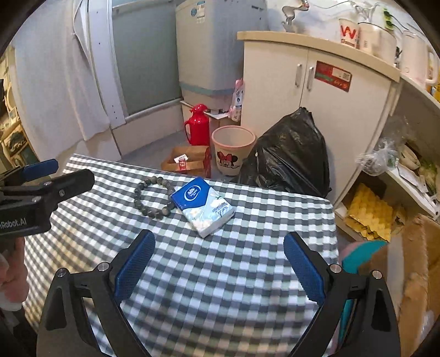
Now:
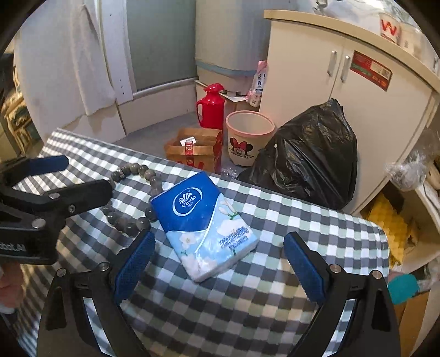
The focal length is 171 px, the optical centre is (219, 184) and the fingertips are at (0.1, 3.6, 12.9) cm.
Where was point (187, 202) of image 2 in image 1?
[193, 193]
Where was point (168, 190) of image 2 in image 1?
[179, 189]
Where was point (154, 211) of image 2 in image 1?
[173, 202]
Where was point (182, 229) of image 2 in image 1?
[191, 207]
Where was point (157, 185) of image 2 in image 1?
[171, 188]
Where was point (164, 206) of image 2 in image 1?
[178, 198]
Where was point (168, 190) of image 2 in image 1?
[179, 190]
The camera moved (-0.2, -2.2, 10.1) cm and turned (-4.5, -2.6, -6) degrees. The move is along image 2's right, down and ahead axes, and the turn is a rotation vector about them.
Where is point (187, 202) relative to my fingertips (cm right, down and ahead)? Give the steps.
In image 1: (193, 193)
Lens distortion: small
With the camera's turn undone = (193, 193) rotated by (4.5, 2.6, 6) degrees = (201, 177)
Parallax in y = 177 - 202 = -25 px
Pixels from centre = 177 - 184 = -7 px
Depth = (focal length * move down - pixels from centre * move ahead) / parallax = (171 * (-2.2) - (-7) * 10.1) / (-25) = (-376.2 - (-70.7)) / (-25) = -305.5 / (-25) = 12.2 cm
Right of the camera = (x - centre x) * depth / focal length = (187 - 219) * 12.2 / 171 = -2.3 cm
Down from the camera = (y - centre y) * depth / focal length = (202 - 184) * 12.2 / 171 = 1.3 cm
Offset = (right, down, depth) - fingertips = (-2.3, 1.3, 12.2) - (0.1, 3.6, 12.9) = (-2.4, -2.3, -0.7) cm
Would closing now pinch that exact spot? no
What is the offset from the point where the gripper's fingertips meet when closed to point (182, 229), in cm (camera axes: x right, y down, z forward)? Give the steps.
In image 1: (191, 207)
Lens distortion: small
With the camera's turn undone = (191, 207) rotated by (4.5, 2.6, 6) degrees = (198, 191)
Parallax in y = 191 - 229 = -38 px
Pixels from centre = 191 - 184 = 7 px
Depth = (focal length * move down - pixels from centre * move ahead) / parallax = (171 * (-2.2) - 7 * 10.1) / (-38) = (-376.2 - 70.7) / (-38) = -446.9 / (-38) = 11.8 cm
Right of the camera ≈ -2.7 cm
Down from the camera ≈ 3.3 cm
Offset = (right, down, depth) - fingertips = (-2.7, 3.3, 11.8) - (0.1, 3.6, 12.9) = (-2.8, -0.3, -1.1) cm
Would closing now pinch that exact spot? maybe
